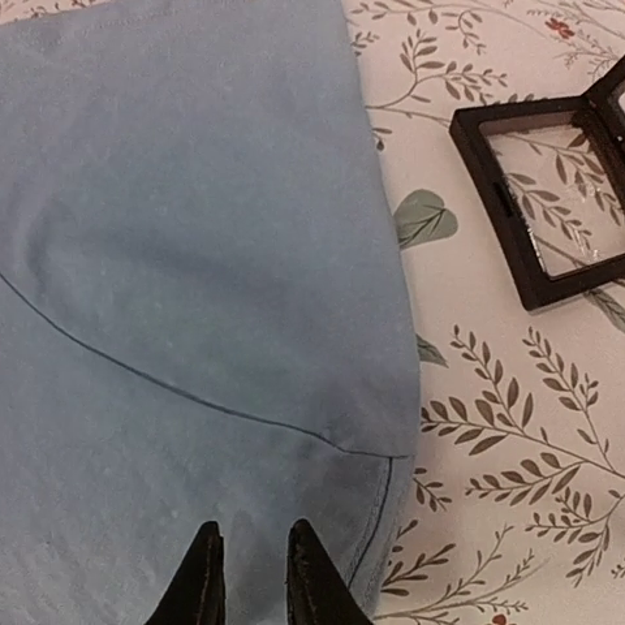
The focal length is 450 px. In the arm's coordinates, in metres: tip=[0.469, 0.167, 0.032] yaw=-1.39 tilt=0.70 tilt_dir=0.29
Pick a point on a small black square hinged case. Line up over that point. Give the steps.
Small black square hinged case: at (496, 208)
Spot straight below the gripper: (262, 518)
Offset right in the image ≈ 0.078 m
Offset up in the image ≈ 0.086 m
Image right, in the arm's axes = (cos(yaw), sin(yaw)) = (cos(-1.39), sin(-1.39)) = (0.180, -0.984)
Image up, in the arm's axes = (-sin(yaw), cos(yaw)) = (0.984, 0.180)
Move = offset right × image right + offset up × image up = 0.078 × (0.180, -0.984) + 0.086 × (0.984, 0.180) = (0.099, -0.061) m
Target = tip + move = (0.469, 0.167) + (0.099, -0.061) = (0.568, 0.106) m
Length of the move = √(0.099² + (-0.061)²) = 0.116 m
Lined up already (within 0.02 m)? 0.116 ≥ 0.02, so no
